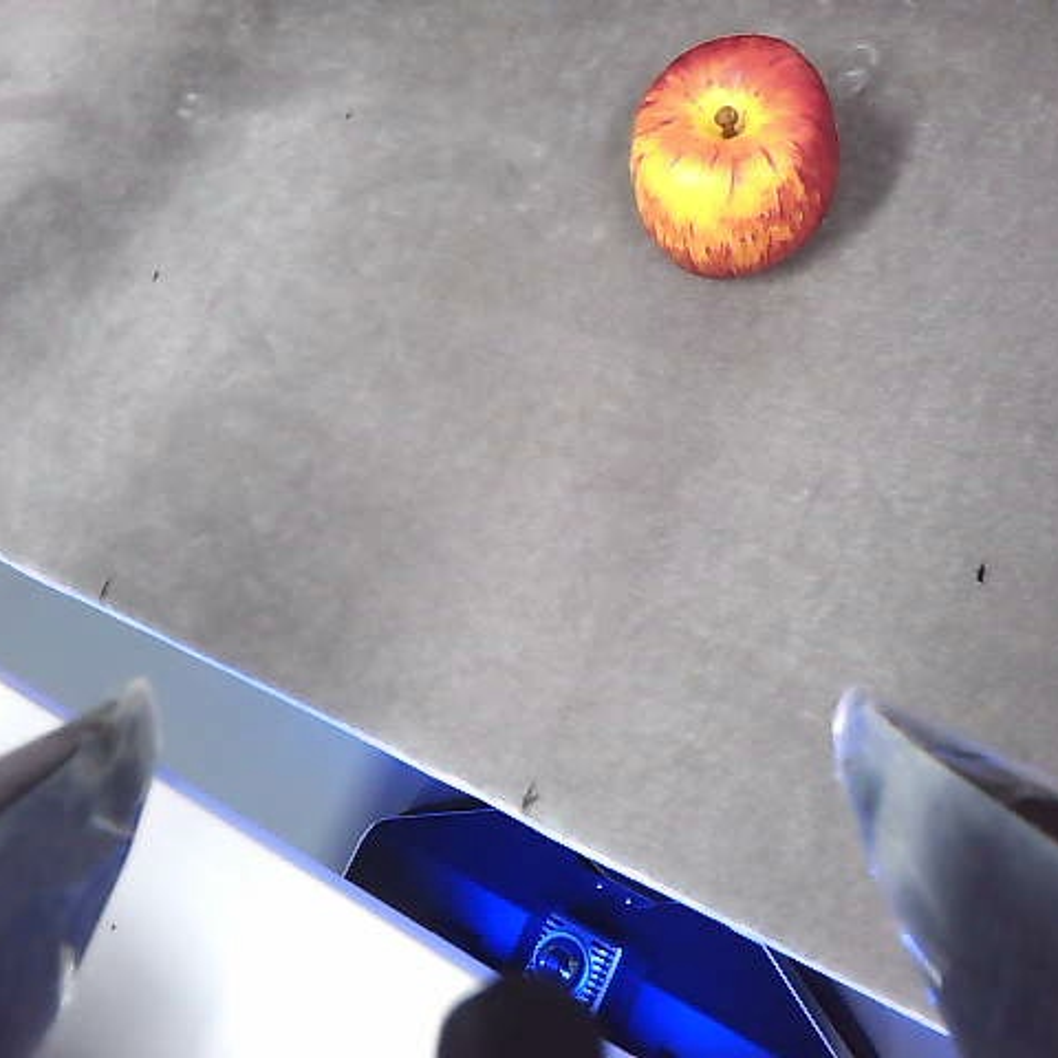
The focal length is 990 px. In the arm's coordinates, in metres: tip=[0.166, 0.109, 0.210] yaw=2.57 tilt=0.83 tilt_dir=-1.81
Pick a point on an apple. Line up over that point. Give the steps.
Apple: pixel (735, 150)
Where the gripper would land: (719, 850)
Gap right in the image ≈ 0.031 m
Gap up in the image ≈ 0.204 m
Image right, in the arm's axes = (cos(yaw), sin(yaw)) = (cos(2.57), sin(2.57)) = (-0.841, 0.541)
Image up, in the arm's axes = (-sin(yaw), cos(yaw)) = (-0.541, -0.841)
Move = gap right × image right + gap up × image up = 0.031 × (-0.841, 0.541) + 0.204 × (-0.541, -0.841) = (-0.136, -0.155) m
Target = tip + move = (0.166, 0.109) + (-0.136, -0.155) = (0.030, -0.046) m
Distance to move = √((-0.136)² + (-0.155)²) = 0.206 m
Lined up before the move (within 0.02 m)? 0.206 ≥ 0.02, so no
